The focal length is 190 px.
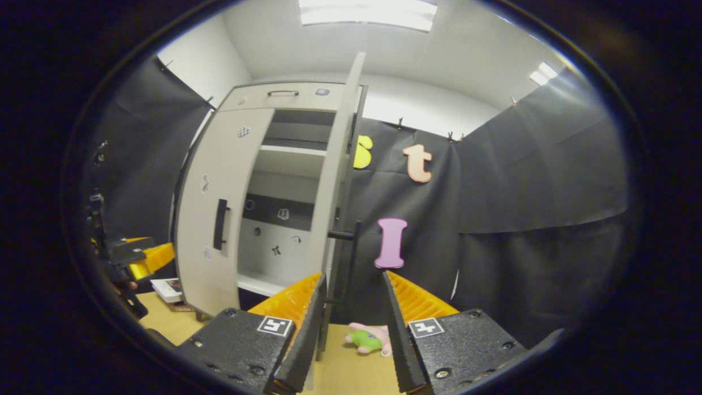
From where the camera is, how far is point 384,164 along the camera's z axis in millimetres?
1014

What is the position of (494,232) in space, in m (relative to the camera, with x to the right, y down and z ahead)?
(0.695, 0.187, 0.671)

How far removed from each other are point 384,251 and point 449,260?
1.410 feet

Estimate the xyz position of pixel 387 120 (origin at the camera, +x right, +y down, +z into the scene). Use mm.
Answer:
(245, -591, 1121)

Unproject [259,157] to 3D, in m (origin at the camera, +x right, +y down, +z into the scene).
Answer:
(-0.315, -0.155, 0.556)

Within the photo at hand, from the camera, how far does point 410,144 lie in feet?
3.470

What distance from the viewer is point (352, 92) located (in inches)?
8.14

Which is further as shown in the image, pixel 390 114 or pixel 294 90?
pixel 390 114

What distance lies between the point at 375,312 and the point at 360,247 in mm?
479

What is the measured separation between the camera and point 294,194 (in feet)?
2.433

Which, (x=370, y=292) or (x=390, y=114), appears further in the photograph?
(x=390, y=114)

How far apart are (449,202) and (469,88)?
1.820m

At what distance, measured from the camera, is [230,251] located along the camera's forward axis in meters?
0.391

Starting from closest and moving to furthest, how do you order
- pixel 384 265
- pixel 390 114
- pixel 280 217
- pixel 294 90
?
pixel 294 90, pixel 280 217, pixel 384 265, pixel 390 114

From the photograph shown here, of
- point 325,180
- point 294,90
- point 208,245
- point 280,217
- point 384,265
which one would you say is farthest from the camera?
point 384,265

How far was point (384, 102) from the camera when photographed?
4.350ft

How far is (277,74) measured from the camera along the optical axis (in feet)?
4.937

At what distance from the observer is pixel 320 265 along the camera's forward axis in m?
0.164

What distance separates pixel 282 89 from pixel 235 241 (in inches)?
22.76

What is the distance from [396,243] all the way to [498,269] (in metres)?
0.596

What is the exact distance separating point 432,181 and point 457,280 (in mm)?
722

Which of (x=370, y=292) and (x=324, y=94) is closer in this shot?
(x=324, y=94)

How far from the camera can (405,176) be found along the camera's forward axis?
3.302 feet
